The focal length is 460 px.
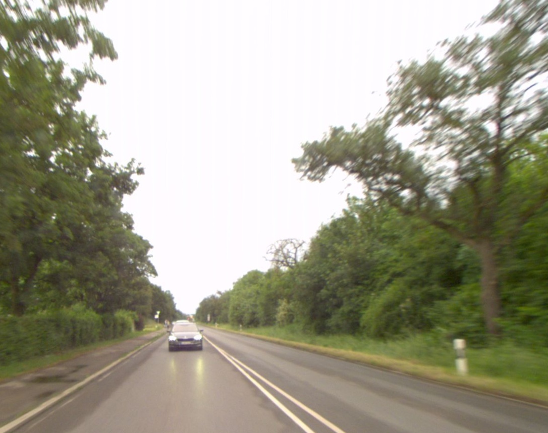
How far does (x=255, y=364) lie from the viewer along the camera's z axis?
52.5 feet

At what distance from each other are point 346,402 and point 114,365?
9881mm

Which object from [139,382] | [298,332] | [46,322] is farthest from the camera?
[298,332]

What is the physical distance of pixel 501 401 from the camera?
936 cm

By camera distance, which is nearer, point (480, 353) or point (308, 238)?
point (480, 353)

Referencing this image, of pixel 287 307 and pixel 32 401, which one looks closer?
pixel 32 401

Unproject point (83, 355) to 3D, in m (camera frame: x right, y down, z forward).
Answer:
(-8.85, 6.24, 19.39)

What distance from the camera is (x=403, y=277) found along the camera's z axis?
2705 centimetres

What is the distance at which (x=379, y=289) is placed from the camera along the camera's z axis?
2739 centimetres

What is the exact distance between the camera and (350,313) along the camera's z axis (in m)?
28.3

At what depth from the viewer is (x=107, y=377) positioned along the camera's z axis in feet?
41.1

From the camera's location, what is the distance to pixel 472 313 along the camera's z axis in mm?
18134

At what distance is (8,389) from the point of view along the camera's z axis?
9661 mm

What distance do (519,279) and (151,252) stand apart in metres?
25.8

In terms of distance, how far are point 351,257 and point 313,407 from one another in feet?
68.2

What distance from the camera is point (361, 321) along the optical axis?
90.8 ft

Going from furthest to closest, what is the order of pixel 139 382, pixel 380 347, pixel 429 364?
1. pixel 380 347
2. pixel 429 364
3. pixel 139 382

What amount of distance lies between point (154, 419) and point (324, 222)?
28.2 m

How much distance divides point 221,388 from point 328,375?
162 inches

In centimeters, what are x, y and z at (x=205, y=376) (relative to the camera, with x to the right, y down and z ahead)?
(-200, 457, 1266)

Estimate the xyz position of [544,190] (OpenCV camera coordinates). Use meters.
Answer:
(8.11, -0.56, 16.71)

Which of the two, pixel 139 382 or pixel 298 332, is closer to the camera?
pixel 139 382

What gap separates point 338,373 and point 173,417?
812 cm
